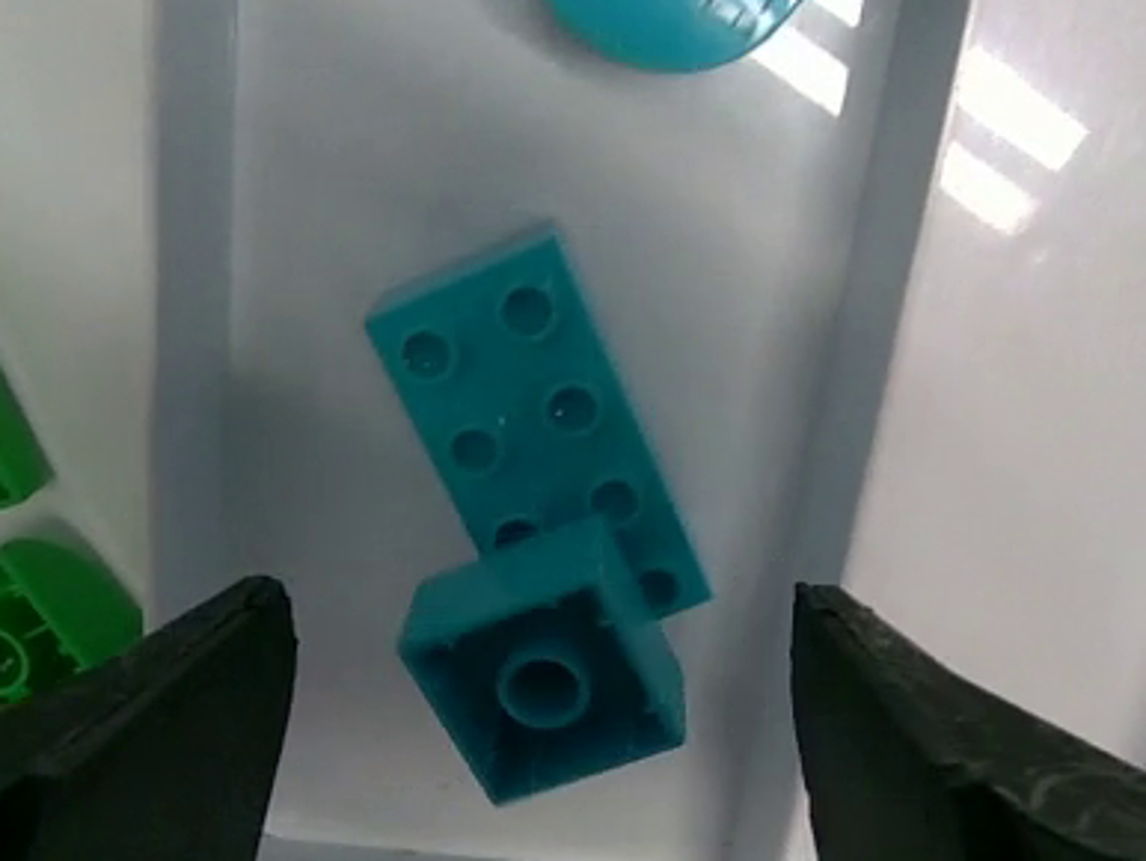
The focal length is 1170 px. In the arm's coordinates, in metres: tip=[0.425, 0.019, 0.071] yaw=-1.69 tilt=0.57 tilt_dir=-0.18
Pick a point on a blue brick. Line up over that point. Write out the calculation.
Blue brick: pixel (532, 645)
Where the gripper would land: (539, 552)
Error right in the picture ≈ -0.001 m
Error up in the picture ≈ -0.011 m
Picture right, in the arm's axes = (cos(yaw), sin(yaw)) = (cos(-1.69), sin(-1.69)) = (-0.119, -0.993)
Picture up, in the arm's axes = (-sin(yaw), cos(yaw)) = (0.993, -0.119)
Move = error right × picture right + error up × picture up = -0.001 × (-0.119, -0.993) + (-0.011) × (0.993, -0.119) = (-0.011, 0.002) m
Target = tip + move = (0.425, 0.019) + (-0.011, 0.002) = (0.414, 0.021) m
Distance to move = √((-0.011)² + 0.002²) = 0.011 m
Lined up to begin with (within 0.02 m)? 0.011 < 0.02, so yes
